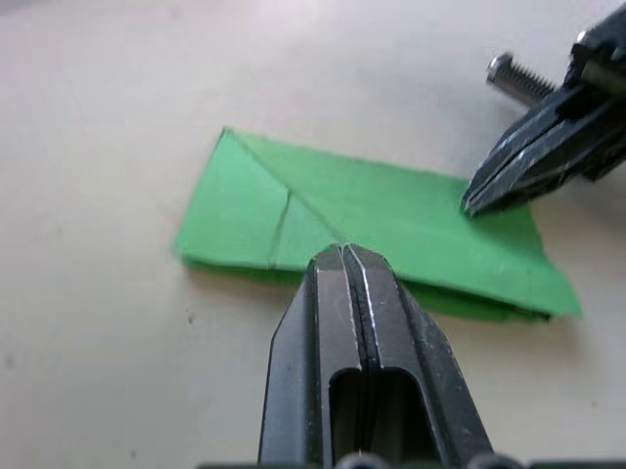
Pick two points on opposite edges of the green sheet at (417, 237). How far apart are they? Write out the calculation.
Actual span: about 14.7 cm
Opposite edges: (195, 192), (553, 266)
Apparent span = sqrt((553 - 195)^2 + (266 - 192)^2) = 366 px
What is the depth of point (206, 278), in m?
0.133
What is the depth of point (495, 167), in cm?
16.6
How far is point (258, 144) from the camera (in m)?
0.165
